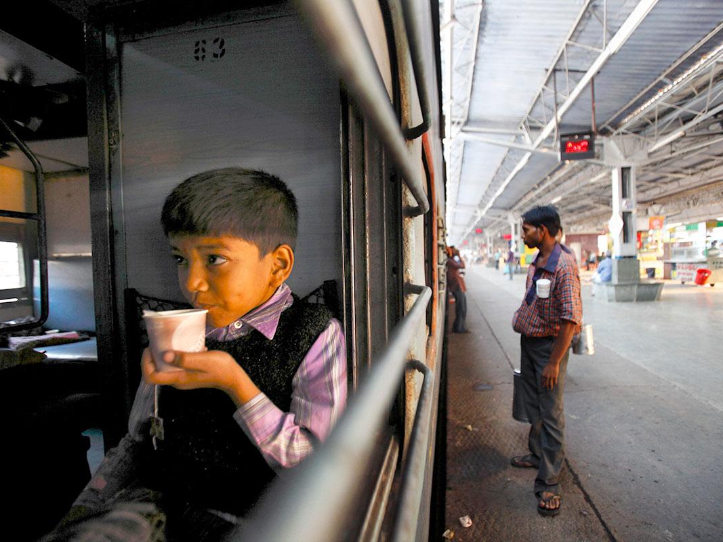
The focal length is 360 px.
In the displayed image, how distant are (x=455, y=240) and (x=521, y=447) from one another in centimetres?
5410

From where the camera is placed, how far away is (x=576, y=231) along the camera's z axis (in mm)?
40835

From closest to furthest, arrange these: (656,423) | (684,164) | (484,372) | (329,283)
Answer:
(329,283) < (656,423) < (484,372) < (684,164)

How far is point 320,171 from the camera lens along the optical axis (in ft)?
5.27

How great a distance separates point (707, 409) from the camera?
3.28 meters

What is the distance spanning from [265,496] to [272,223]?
95cm

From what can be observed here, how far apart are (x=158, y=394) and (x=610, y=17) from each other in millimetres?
8189

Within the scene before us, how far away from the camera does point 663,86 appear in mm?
8098

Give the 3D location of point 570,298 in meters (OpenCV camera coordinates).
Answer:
(1.30, 0.17, 2.20)

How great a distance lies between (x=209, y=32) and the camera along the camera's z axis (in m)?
1.74

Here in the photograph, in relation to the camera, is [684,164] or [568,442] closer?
[568,442]

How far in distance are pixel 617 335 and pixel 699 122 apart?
24.4 ft

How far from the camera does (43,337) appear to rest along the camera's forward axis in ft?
11.5

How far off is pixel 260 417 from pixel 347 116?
1.10m

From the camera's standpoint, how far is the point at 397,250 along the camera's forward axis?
1442 millimetres

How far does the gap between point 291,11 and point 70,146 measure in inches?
124

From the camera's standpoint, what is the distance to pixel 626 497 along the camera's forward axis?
2271 millimetres

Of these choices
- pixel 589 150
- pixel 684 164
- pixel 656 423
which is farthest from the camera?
pixel 684 164

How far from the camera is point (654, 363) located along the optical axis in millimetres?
4602

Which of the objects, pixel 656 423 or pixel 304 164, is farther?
pixel 656 423

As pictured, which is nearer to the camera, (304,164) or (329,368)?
(329,368)

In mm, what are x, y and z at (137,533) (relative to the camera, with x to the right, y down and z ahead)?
(-609, 715, 1025)

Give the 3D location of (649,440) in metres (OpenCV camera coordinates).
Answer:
(2.36, 1.39, 2.88)
